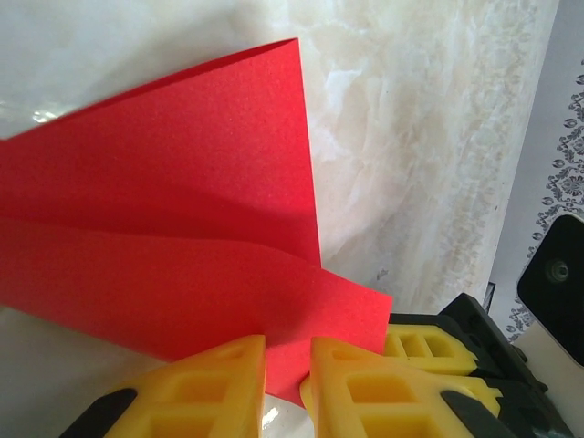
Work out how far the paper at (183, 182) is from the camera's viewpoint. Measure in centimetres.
7.4

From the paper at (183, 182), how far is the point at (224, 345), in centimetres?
3.8

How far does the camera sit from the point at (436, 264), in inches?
10.7

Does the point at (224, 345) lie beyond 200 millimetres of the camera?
no

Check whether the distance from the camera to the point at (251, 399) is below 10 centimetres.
yes

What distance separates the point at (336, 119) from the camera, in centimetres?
11.8

